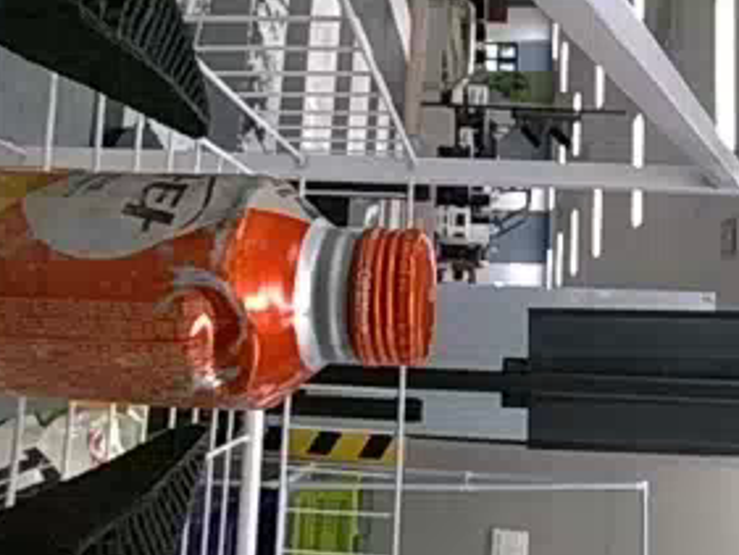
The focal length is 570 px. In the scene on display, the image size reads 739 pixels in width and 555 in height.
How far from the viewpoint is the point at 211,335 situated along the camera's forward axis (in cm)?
13.8

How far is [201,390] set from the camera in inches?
5.72

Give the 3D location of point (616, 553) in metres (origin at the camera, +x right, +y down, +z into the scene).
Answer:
(0.811, 0.910, 1.776)

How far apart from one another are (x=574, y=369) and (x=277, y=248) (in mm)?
1252

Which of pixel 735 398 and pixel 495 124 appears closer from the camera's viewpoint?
pixel 735 398

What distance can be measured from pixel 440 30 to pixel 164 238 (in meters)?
8.068

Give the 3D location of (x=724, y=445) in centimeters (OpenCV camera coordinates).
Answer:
(80.2, 38.2, 119.5)

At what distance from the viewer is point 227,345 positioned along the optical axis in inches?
5.48

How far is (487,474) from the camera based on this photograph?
1.809 meters

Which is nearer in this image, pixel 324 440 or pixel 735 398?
pixel 735 398

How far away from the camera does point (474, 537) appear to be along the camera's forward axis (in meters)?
1.900

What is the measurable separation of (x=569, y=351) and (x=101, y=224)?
1.280 meters

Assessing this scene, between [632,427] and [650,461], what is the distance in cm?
70.3

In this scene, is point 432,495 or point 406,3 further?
point 406,3

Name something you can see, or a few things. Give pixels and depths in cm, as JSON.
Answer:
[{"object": "ribbed screw cap", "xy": [395, 298], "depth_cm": 14.1}]

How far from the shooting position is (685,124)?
0.777 ft

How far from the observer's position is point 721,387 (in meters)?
1.180

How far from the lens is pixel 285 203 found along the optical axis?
0.151 meters
